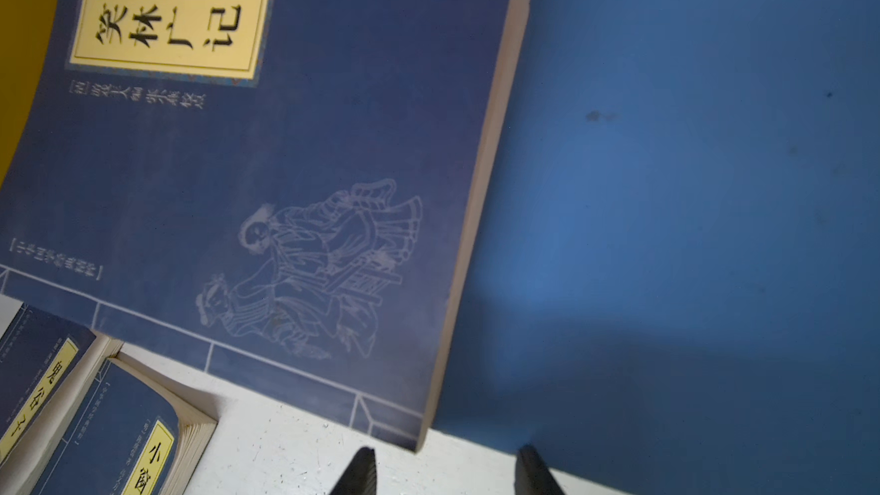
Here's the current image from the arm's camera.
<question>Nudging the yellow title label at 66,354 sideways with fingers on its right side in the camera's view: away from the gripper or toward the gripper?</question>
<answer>away from the gripper</answer>
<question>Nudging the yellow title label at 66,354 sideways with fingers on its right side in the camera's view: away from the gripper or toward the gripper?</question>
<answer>away from the gripper</answer>
